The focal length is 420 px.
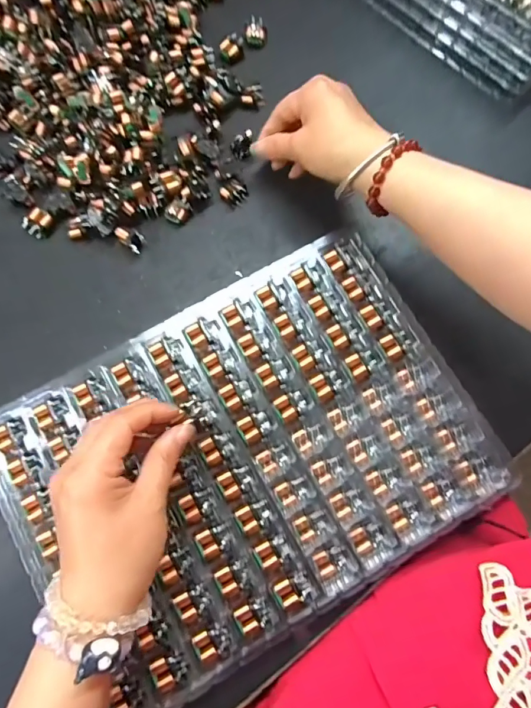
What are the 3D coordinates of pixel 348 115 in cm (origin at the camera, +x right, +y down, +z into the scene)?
(6.0, -17.4, 31.0)

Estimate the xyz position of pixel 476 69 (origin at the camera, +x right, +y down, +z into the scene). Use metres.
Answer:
(0.211, -0.284, 0.426)

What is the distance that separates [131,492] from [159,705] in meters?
0.154

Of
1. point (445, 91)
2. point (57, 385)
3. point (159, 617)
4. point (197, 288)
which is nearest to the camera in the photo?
point (159, 617)

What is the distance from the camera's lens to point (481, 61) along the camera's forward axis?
41.9cm

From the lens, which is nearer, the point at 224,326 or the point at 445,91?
the point at 224,326

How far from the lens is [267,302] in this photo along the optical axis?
341 mm

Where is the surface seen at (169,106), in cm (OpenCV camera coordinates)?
(-9.0, -23.2, 39.9)

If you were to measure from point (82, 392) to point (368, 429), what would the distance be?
0.723 ft

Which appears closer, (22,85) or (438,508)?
(438,508)

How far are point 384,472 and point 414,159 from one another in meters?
0.224

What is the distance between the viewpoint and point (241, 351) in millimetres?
333

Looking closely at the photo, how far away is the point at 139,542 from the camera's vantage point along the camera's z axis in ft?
0.742

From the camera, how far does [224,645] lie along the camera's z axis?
0.283 m

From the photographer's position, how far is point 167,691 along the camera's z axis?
0.273 metres

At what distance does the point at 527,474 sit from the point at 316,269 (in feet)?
3.295

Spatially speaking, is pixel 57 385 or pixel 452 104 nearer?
pixel 57 385

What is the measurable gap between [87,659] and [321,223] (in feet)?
1.161

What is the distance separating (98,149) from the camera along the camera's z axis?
14.45 inches

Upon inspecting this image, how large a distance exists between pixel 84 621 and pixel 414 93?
502 millimetres

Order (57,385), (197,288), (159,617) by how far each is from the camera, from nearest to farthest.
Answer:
(159,617) → (57,385) → (197,288)

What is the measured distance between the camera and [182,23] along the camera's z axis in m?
0.417

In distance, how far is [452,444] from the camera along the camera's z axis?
32.6 centimetres
